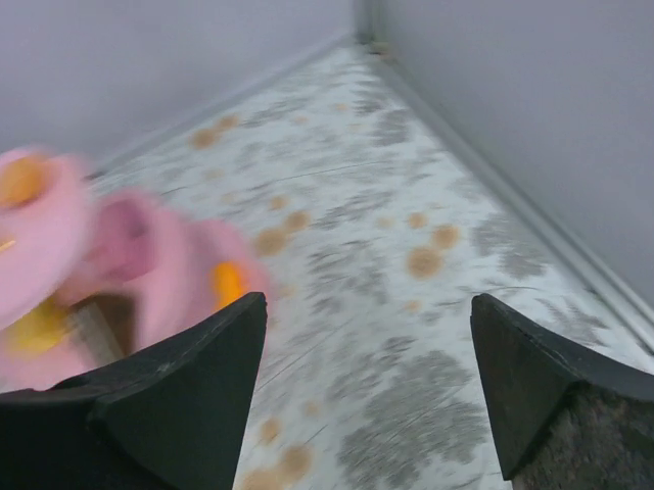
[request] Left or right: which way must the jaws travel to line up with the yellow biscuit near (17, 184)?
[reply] I'm going with left.
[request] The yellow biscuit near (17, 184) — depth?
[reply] Approximately 31.0 cm.
